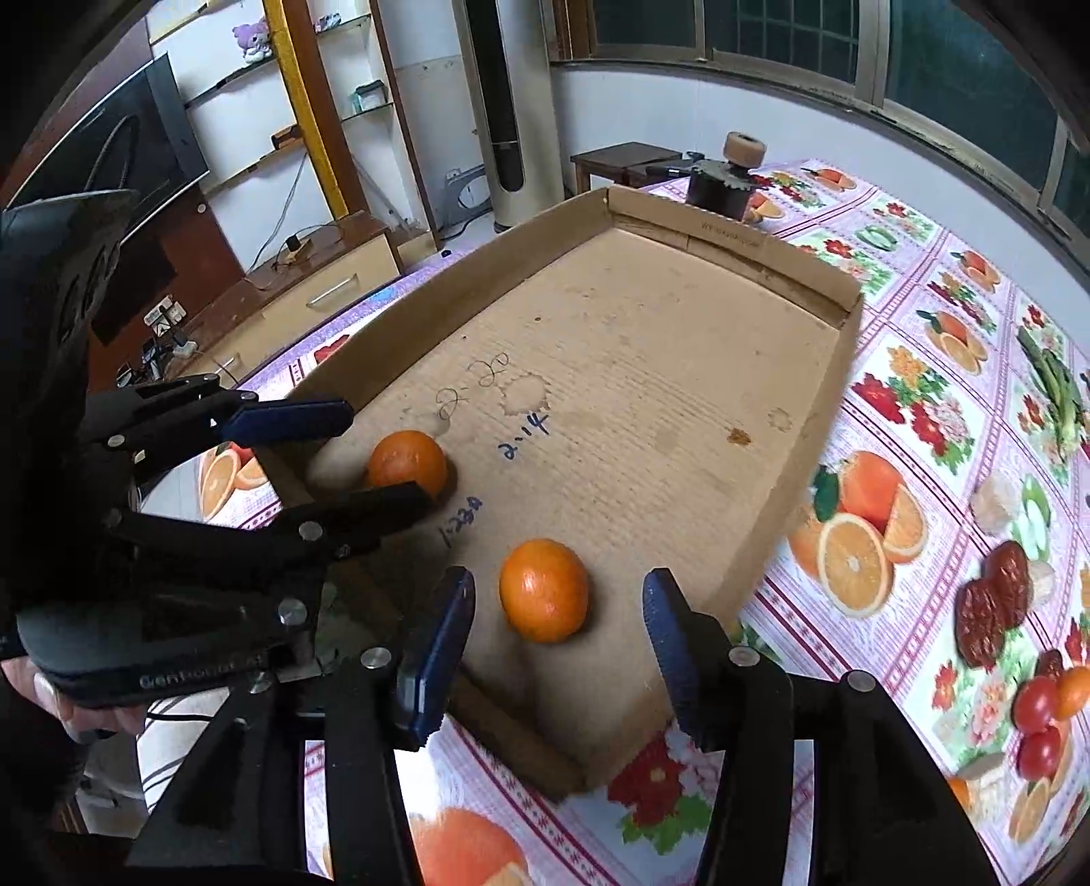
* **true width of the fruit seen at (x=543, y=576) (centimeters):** 3
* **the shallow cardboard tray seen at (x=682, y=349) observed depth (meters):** 0.21
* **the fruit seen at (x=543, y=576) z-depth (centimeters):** 12
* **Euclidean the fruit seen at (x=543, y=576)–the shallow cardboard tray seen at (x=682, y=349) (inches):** 6
